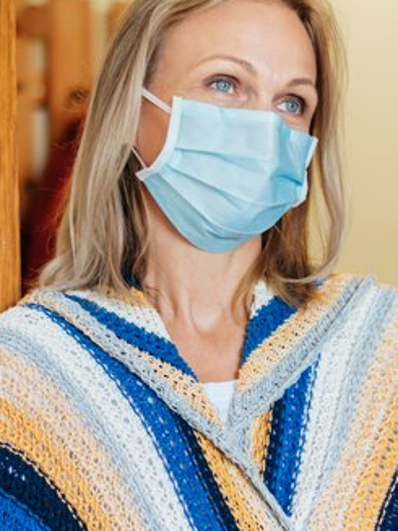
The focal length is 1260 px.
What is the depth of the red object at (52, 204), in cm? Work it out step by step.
Opposite edges: (70, 120), (26, 290)
Actual size ~ 30.3 cm
Apparent size = sqrt((70 - 26)**2 + (290 - 120)**2) = 176 px
Distance from the camera = focal length * actual size / apparent size = 1260 * 30.3 / 176 = 216.9 cm
